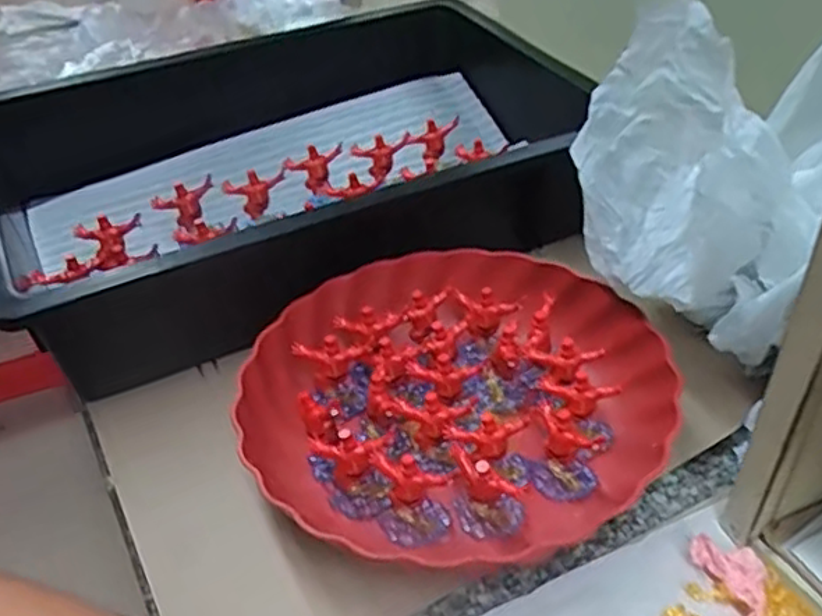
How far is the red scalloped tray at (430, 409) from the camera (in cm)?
46.3
